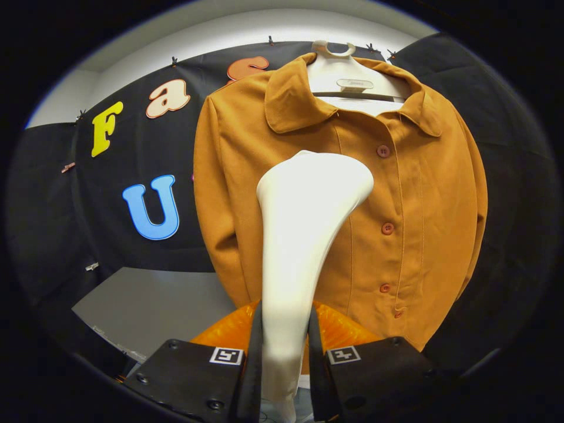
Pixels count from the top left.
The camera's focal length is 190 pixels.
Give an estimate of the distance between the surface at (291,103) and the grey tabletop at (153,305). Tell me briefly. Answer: Roughly 47.6 centimeters in a straight line.
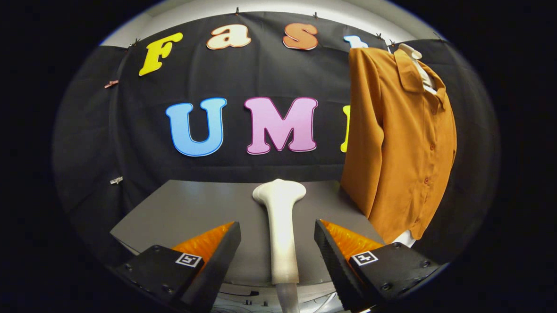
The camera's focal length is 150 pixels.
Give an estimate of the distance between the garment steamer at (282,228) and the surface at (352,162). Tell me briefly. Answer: Roughly 19.8 centimeters in a straight line.
